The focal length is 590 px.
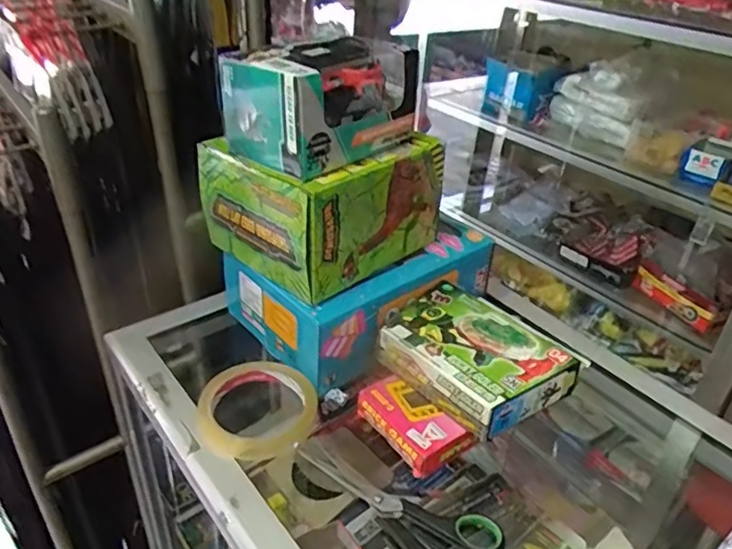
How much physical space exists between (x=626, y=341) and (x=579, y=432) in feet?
0.887

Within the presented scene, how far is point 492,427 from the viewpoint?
0.432 m

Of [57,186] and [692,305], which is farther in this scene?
[692,305]

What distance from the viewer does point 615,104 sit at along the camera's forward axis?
987mm

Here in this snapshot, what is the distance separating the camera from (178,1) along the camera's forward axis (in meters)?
0.598

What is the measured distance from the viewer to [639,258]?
1.074 meters

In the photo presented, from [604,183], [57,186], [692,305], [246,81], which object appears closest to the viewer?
[246,81]

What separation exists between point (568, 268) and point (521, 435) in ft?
1.412

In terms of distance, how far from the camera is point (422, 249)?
1.837 feet

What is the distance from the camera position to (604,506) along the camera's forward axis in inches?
54.57

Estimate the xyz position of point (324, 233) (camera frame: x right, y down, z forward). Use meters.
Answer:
(-0.032, -0.031, 0.445)

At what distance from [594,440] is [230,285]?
3.445ft

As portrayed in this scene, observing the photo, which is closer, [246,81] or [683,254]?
[246,81]

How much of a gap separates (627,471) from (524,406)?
3.287 ft

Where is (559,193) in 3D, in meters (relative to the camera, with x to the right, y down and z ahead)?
(0.417, -0.175, 1.273)

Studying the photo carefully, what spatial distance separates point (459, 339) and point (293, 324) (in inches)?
5.43

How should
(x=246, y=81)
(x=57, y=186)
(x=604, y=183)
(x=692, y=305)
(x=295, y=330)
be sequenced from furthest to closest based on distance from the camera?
(x=604, y=183) > (x=692, y=305) > (x=57, y=186) > (x=295, y=330) > (x=246, y=81)

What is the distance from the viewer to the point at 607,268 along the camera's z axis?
3.536 ft

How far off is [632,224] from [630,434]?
47.3cm

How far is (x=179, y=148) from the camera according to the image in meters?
0.691

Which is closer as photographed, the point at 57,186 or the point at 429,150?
the point at 429,150

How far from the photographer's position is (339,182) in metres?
0.436

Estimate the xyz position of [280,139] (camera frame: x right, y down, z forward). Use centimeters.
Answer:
(-6.2, -9.7, 42.6)
